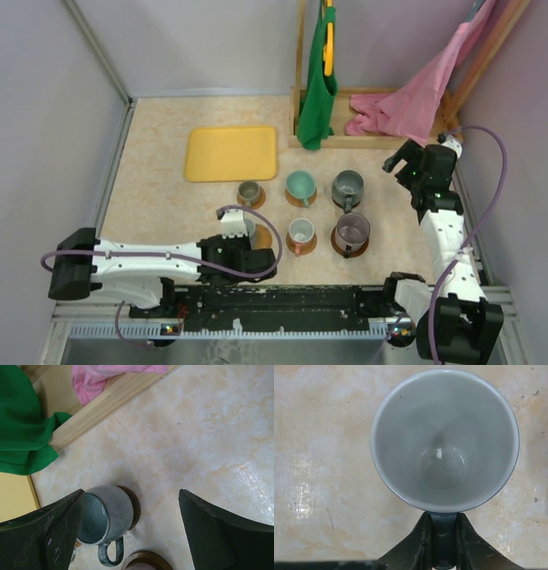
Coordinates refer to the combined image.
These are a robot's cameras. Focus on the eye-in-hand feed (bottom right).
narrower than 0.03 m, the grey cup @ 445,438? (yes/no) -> no
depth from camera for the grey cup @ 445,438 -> Close to 15.5 cm.
